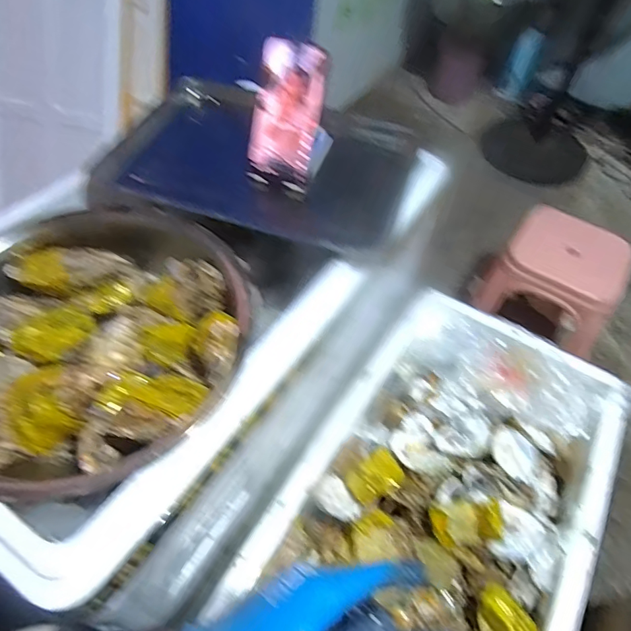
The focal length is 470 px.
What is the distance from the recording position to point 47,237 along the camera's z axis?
53.4 cm

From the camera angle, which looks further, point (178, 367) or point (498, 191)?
point (498, 191)

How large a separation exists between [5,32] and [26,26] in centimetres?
6.5

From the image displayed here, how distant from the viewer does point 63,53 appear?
1103 millimetres

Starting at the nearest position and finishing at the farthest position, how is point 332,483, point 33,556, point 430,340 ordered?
point 33,556
point 332,483
point 430,340

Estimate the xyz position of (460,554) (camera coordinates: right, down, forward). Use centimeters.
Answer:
(18.3, 30.2, 59.1)

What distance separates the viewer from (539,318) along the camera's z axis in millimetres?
1165

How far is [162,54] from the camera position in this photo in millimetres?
1119

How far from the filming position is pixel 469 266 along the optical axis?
4.535 feet

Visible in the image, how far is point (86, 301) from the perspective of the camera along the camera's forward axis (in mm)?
521

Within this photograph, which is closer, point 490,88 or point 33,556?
point 33,556

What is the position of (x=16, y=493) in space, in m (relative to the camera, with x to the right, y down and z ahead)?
(-0.229, 0.136, 0.359)

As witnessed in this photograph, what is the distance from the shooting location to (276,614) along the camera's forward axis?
0.318 meters

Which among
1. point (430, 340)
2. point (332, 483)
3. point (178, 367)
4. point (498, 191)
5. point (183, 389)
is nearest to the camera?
point (183, 389)

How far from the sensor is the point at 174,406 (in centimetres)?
41.7

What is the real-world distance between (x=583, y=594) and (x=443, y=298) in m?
0.478

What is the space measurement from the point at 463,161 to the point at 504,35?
531 mm

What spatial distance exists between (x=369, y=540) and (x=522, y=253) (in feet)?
2.572

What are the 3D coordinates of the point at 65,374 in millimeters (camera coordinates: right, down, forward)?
(-226, 53, 424)

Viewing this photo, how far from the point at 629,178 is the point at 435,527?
1.589 metres

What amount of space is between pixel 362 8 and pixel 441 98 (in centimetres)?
45.6

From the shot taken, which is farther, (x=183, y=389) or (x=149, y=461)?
(x=183, y=389)

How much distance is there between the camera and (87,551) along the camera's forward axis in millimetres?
349
